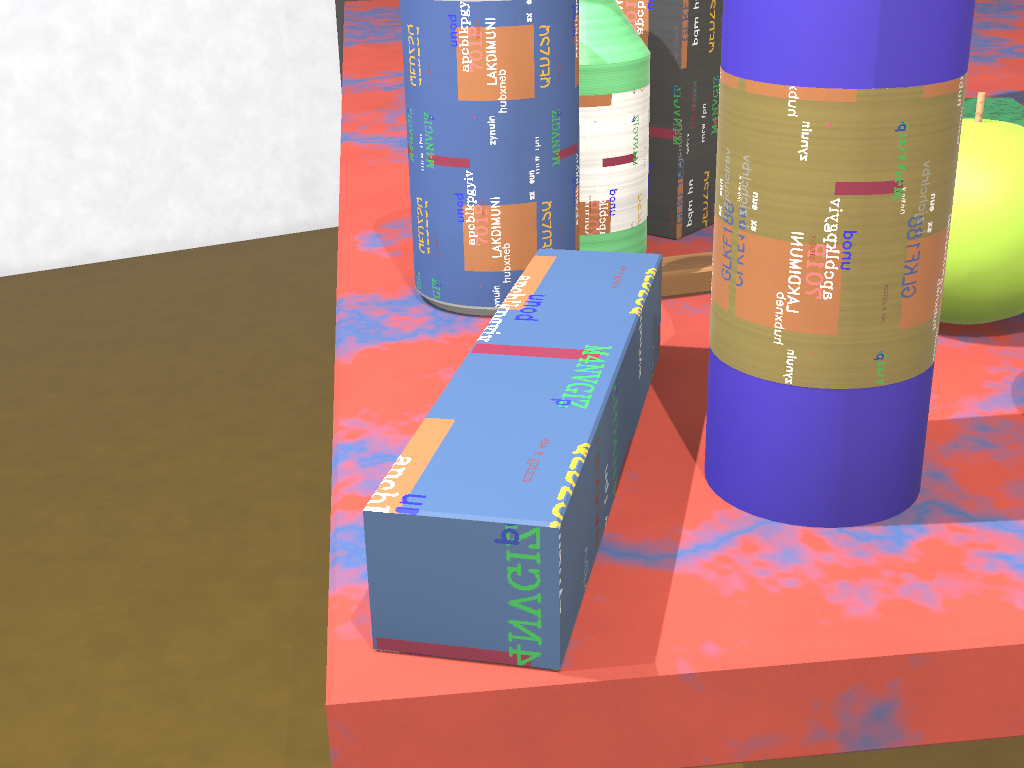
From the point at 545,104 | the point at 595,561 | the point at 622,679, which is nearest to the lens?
the point at 622,679

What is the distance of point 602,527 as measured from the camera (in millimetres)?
341

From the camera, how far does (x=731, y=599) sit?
31.4cm

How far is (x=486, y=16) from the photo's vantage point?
45.3cm

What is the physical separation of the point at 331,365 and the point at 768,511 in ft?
8.704

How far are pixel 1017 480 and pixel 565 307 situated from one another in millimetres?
139

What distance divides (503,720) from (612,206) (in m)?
0.297

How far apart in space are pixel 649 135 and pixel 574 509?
1.046ft

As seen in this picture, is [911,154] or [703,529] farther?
[703,529]

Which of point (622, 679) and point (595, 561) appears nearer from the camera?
point (622, 679)

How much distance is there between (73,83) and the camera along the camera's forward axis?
3.520 metres

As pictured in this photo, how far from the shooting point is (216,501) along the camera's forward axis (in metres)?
2.366

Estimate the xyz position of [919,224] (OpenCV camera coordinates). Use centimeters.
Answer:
(9.9, -3.9, 31.7)

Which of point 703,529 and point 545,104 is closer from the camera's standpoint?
point 703,529

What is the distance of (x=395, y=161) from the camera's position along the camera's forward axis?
0.738 metres

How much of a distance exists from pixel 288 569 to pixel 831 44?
1934 millimetres

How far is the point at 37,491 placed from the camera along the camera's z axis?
7.931ft

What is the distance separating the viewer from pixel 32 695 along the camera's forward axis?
6.043 feet

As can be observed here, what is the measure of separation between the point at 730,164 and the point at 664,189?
0.256m

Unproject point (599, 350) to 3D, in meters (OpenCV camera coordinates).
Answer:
(0.024, -0.009, 0.364)

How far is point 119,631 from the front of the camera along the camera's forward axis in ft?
6.514

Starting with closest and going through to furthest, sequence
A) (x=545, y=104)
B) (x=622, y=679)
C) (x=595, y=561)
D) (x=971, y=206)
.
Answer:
(x=622, y=679), (x=595, y=561), (x=971, y=206), (x=545, y=104)

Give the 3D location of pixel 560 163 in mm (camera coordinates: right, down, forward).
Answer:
(18, -82, 485)
